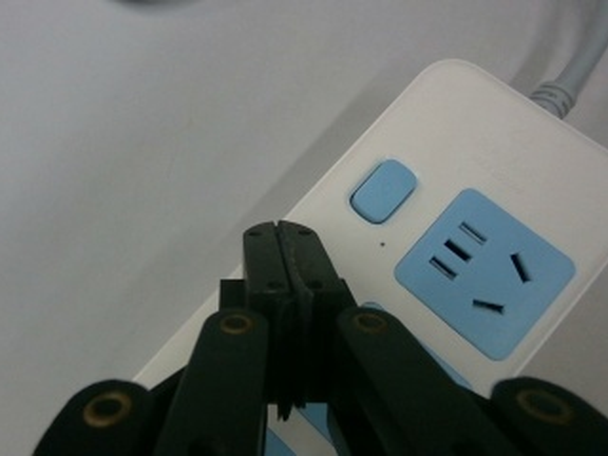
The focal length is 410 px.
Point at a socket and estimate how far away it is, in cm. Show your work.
Position in the image: (487, 272)
Endpoints: (445, 320), (523, 224)
Size in the image = sqrt((523 - 445)**2 + (320 - 224)**2) = 124 px
Physical size ~ 3.4 cm
Distance = focal length * physical size / size in the image = 410 * 3.4 / 124 = 11.2 cm
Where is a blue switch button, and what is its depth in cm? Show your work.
Position in the image: (382, 190)
Endpoints: (360, 213), (406, 168)
Size in the image = sqrt((406 - 360)**2 + (213 - 168)**2) = 64 px
Physical size ~ 1.9 cm
Distance = focal length * physical size / size in the image = 410 * 1.9 / 64 = 12.2 cm
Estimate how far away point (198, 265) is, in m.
0.15
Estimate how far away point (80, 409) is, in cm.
5.4
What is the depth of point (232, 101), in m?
0.16
